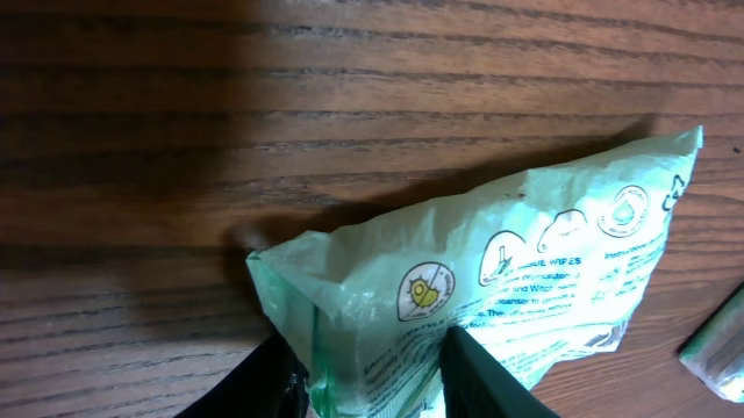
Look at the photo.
Gripper frame: the pale green packet near (517,260)'s up/down offset from the tool axis, in cm?
2.4 centimetres up.
Should you shift left or right to be lined up with the pale green packet near (517,260)?
Right.
